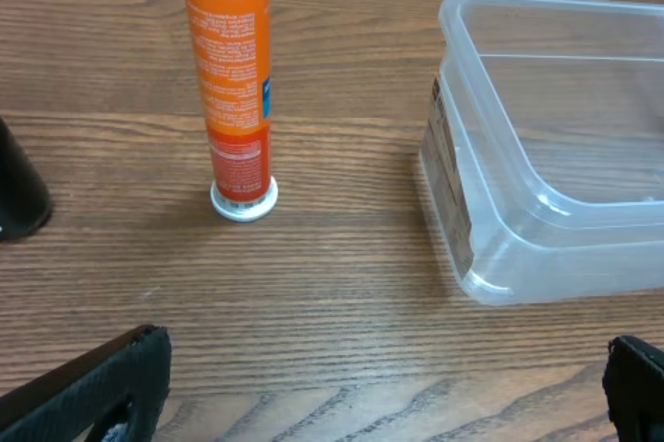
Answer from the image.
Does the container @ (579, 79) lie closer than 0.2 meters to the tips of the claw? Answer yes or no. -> No.
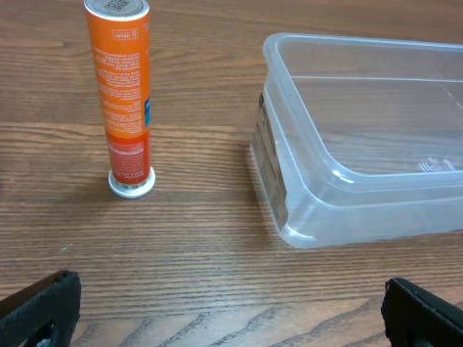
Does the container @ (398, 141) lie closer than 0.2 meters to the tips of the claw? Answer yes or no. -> No.
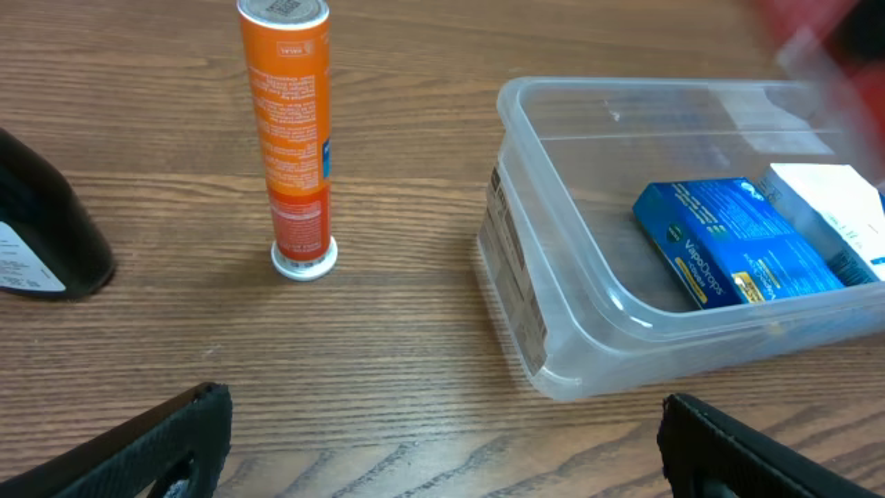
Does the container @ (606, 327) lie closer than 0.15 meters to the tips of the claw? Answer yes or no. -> Yes.
